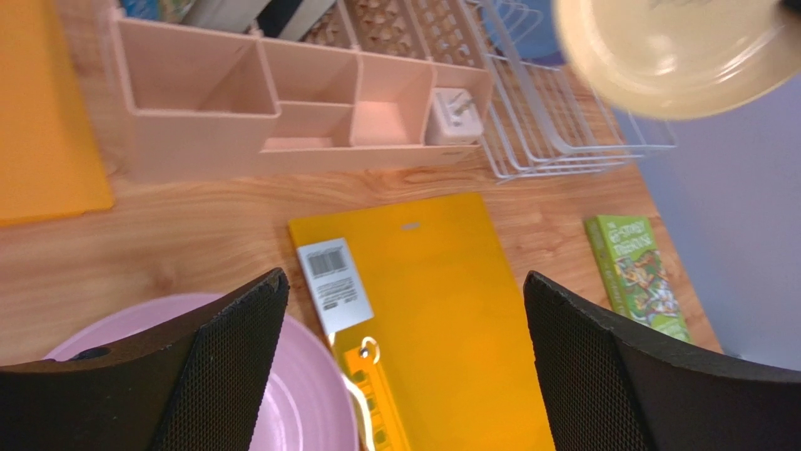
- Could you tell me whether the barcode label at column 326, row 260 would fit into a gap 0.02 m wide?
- No.
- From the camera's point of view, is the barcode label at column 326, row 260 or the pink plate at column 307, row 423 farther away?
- The farther one is the barcode label.
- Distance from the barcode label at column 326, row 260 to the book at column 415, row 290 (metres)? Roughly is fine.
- Looks like 0.09 m.
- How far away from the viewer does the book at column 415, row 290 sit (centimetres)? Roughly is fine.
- I'd say 37 cm.
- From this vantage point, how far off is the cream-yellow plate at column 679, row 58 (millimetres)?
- 306 mm.
